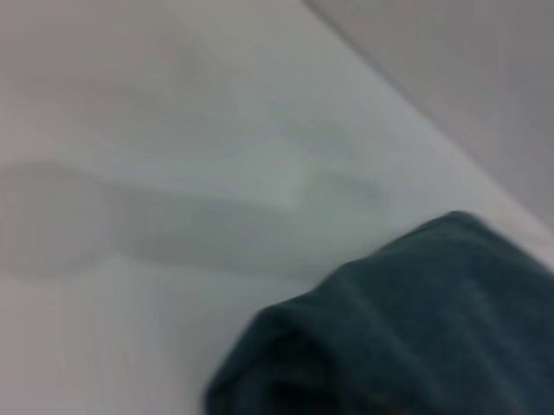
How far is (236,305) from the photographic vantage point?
0.286 metres

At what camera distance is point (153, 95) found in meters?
0.404

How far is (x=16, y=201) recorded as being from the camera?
1.011ft

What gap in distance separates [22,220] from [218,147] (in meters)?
0.136

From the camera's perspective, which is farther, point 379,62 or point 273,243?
point 379,62

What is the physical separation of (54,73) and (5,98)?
4.4 centimetres

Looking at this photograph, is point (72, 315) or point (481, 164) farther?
point (481, 164)

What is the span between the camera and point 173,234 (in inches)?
12.31

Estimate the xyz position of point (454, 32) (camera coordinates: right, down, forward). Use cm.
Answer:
(14.1, -14.5, 43.5)

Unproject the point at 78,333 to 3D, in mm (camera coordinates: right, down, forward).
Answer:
(-100, 61, 259)

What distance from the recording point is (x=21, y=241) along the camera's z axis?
0.289m

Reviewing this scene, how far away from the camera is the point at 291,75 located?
461 mm

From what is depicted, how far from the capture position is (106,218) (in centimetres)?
31.2

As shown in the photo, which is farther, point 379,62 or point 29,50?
point 379,62

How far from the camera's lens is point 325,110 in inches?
17.10

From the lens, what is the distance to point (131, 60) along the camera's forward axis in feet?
1.414

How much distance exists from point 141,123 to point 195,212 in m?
0.093

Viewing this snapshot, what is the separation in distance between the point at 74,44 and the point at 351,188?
256mm

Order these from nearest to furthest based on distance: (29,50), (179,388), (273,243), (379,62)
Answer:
(179,388) → (273,243) → (29,50) → (379,62)

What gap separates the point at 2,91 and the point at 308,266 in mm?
251

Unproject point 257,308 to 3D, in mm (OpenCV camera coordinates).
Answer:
(-14, 54, 287)

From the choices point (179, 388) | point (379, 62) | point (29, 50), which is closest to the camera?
point (179, 388)

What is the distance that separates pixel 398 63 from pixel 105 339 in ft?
1.214
